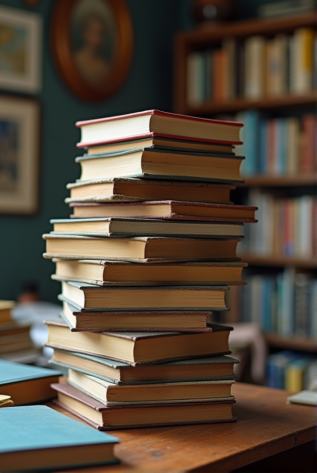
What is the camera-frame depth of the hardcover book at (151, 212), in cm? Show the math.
Edges: (72, 208), (254, 212)
Physical size parallel to the image plane ≈ 26.7 cm
Size in the image = √((254 - 72)² + (212 - 208)²) = 182 px
Focal length ≈ 640 px
Depth = focal length × physical size / size in the image = 640 × 26.7 / 182 = 93.9 cm
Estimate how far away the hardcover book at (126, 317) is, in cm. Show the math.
Edges: (63, 313), (210, 329)
Physical size parallel to the image plane ≈ 20.8 cm
Size in the image = √((210 - 63)² + (329 - 313)²) = 148 px
Depth = focal length × physical size / size in the image = 640 × 20.8 / 148 = 89.9 cm
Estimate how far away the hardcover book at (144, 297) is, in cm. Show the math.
Edges: (62, 295), (224, 300)
Physical size parallel to the image plane ≈ 22.8 cm
Size in the image = √((224 - 62)² + (300 - 295)²) = 162 px
Depth = focal length × physical size / size in the image = 640 × 22.8 / 162 = 90.1 cm
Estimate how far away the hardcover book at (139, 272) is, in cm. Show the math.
Edges: (55, 272), (241, 274)
Physical size parallel to the image plane ≈ 26.6 cm
Size in the image = √((241 - 55)² + (274 - 272)²) = 186 px
Depth = focal length × physical size / size in the image = 640 × 26.6 / 186 = 91.5 cm
